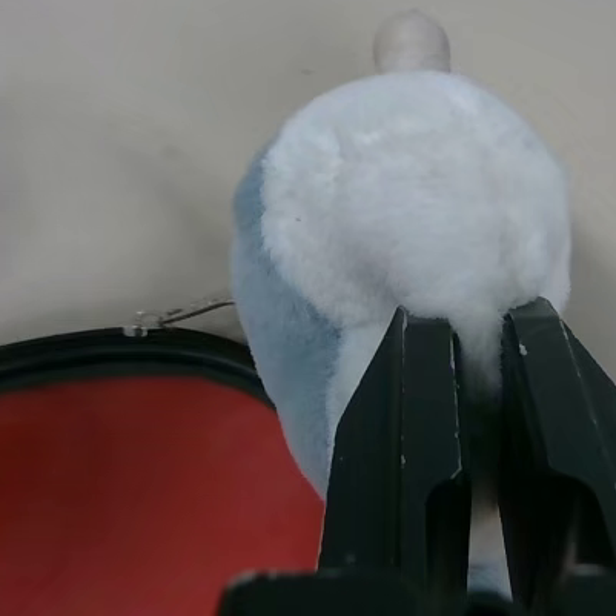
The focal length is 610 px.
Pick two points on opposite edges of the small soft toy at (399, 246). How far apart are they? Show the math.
Physical size ≈ 6.3 cm
Edges: (259, 372), (531, 129)
Size in the image = √((531 - 259)² + (372 - 129)²) = 365 px
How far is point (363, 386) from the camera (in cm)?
7.2
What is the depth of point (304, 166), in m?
0.097
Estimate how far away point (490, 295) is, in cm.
8.4
